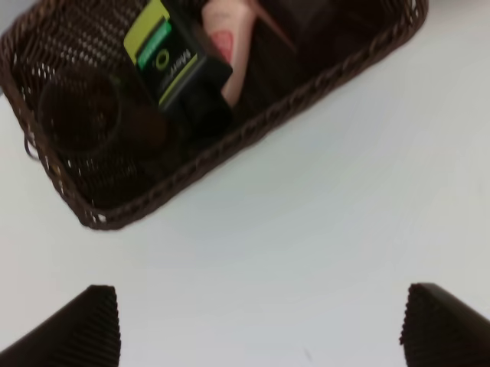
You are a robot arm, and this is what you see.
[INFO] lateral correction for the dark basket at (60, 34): left
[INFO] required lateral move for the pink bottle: left
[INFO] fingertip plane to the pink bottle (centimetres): 30.1
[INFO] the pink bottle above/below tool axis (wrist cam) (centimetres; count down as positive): -5.2
